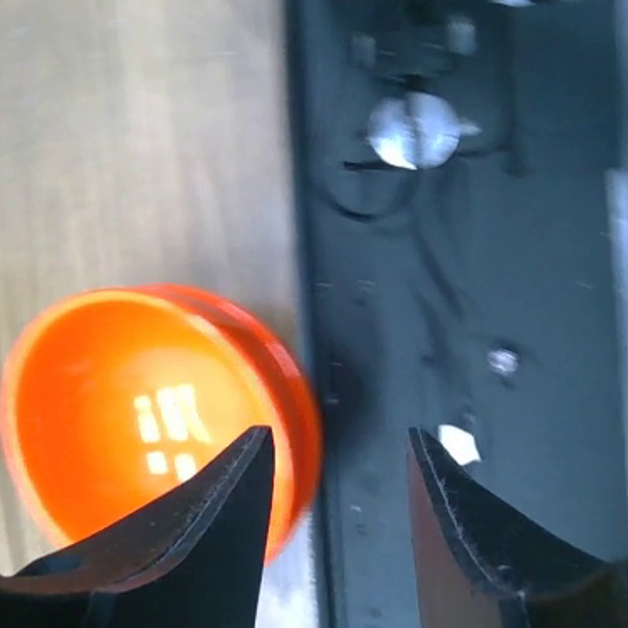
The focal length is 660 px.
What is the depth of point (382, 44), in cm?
26.1
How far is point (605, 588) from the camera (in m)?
0.036
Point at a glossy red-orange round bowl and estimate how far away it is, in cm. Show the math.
Location: (130, 385)
Edge pixels: (1, 404), (319, 430)
Apparent span = sqrt((319 - 1)**2 + (430 - 404)**2) = 319 px
Physical span ~ 11.3 cm
Depth = focal length * physical span / apparent span = 660 * 11.3 / 319 = 23.4 cm
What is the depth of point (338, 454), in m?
0.282
